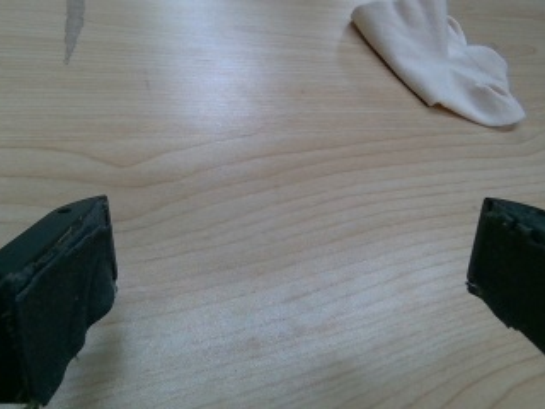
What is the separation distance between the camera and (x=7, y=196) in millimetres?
117

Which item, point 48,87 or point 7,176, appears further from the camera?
point 48,87

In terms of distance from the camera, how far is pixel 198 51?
0.194m

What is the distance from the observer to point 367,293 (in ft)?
0.427

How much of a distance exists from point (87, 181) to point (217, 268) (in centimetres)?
5.7

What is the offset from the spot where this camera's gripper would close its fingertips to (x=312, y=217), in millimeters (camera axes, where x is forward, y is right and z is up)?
(31, 12, 3)

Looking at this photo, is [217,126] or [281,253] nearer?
[281,253]

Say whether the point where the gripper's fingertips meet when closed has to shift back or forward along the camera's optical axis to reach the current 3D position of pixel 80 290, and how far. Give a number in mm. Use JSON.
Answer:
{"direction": "back", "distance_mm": 42}

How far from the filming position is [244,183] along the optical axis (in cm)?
14.7

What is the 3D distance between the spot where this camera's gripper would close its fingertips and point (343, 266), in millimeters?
33

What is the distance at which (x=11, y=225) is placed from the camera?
0.367ft

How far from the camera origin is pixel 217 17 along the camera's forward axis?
0.723 feet

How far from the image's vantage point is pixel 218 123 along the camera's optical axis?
6.46 inches

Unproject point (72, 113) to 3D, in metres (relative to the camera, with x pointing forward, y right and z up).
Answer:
(0.146, -0.082, 0.037)

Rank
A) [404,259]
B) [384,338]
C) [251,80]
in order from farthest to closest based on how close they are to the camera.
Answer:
[251,80]
[404,259]
[384,338]

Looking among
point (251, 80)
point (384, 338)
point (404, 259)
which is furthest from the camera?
point (251, 80)

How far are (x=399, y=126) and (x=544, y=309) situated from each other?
5.45 inches

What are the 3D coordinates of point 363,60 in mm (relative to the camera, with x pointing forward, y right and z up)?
(231, 56, 89)

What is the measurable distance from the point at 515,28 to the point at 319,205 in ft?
1.016

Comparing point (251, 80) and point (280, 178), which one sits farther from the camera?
point (251, 80)

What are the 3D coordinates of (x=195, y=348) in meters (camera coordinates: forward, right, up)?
(0.105, -0.022, -0.041)

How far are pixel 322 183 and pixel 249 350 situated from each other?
77 mm

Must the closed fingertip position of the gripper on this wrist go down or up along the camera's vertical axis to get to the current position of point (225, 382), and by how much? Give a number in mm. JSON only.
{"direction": "down", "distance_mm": 42}

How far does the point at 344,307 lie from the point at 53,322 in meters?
0.089

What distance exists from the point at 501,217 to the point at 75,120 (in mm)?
148

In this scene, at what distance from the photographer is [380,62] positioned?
0.236 meters

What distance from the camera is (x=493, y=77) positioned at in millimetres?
248
